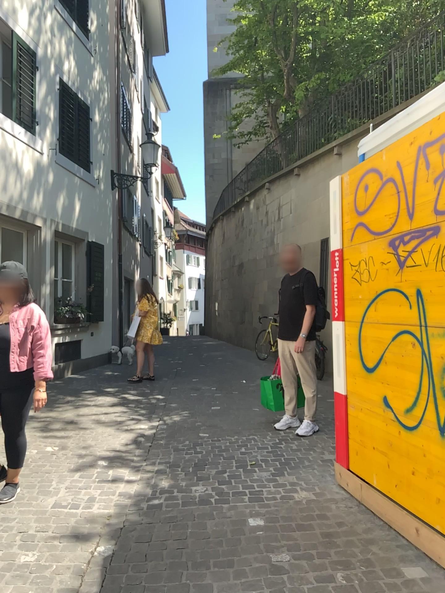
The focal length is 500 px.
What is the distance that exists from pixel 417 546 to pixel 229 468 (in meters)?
1.64

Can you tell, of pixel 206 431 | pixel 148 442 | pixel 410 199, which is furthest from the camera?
pixel 206 431

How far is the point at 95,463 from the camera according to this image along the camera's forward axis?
404cm

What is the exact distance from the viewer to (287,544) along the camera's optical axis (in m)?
2.65

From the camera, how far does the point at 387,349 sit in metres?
2.86

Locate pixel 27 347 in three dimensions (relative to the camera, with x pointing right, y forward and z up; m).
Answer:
(-1.28, 3.26, -0.35)

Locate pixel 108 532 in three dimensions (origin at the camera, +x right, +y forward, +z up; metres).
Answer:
(-0.66, 2.85, -1.37)

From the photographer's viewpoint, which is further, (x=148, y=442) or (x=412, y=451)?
(x=148, y=442)

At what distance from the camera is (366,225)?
10.1 feet

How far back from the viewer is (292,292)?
4.90 m

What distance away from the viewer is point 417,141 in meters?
2.50

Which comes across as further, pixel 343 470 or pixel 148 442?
pixel 148 442

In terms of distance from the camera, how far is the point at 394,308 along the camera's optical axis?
2.78 meters

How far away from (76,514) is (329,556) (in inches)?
61.6

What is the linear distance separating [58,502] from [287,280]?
9.32ft

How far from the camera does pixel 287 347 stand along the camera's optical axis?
16.3ft

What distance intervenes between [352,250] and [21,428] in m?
2.51

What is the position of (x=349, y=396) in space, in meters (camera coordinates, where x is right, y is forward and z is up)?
(0.85, 3.35, -0.69)

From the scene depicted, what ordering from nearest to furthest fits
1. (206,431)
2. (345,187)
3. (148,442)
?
(345,187) < (148,442) < (206,431)

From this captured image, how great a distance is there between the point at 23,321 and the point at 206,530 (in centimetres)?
174

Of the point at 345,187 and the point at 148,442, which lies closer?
the point at 345,187

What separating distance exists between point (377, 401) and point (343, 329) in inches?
23.7

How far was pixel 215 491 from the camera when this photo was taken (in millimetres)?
3398
